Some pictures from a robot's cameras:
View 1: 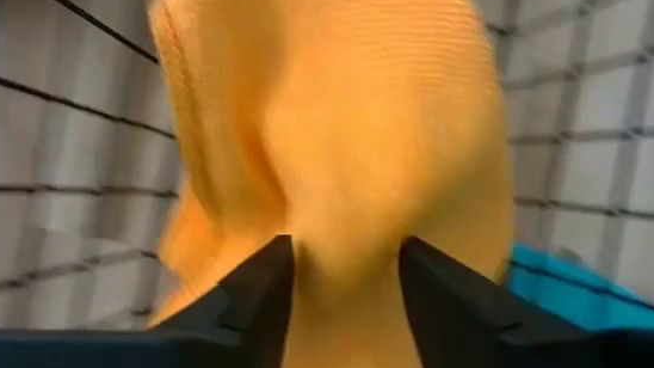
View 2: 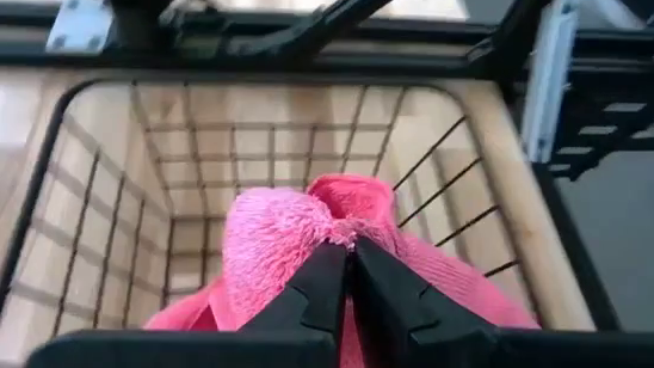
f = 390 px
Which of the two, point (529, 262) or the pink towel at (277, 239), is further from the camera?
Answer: point (529, 262)
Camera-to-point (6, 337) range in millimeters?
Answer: around 240 millimetres
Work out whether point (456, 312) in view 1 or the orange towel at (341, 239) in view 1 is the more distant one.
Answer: the orange towel at (341, 239) in view 1
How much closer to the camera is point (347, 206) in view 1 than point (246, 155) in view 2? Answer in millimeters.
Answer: 229 millimetres
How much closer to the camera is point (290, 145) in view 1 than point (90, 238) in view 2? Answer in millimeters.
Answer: 170 millimetres
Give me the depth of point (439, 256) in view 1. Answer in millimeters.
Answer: around 90 millimetres
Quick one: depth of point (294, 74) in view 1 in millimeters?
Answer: around 109 millimetres
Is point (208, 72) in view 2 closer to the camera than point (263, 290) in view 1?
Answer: no
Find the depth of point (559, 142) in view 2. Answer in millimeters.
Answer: around 508 millimetres
